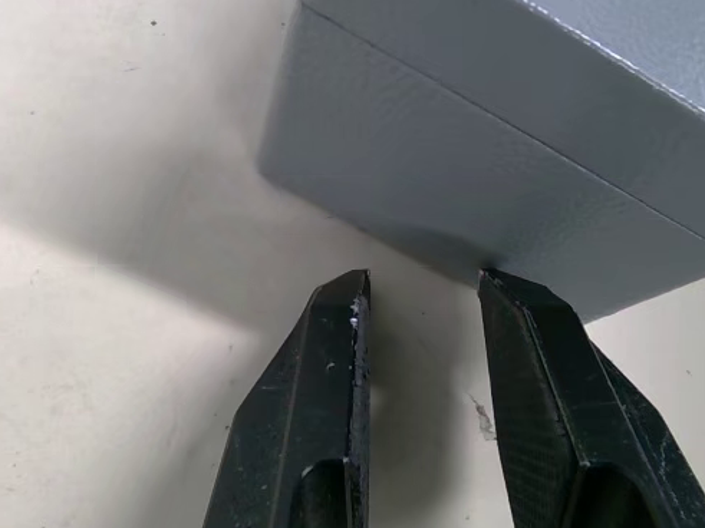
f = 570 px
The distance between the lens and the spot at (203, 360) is 9 cm.
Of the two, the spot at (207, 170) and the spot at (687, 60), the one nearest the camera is the spot at (687, 60).
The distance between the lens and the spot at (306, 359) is 7 cm.
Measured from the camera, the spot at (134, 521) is 8 cm away.
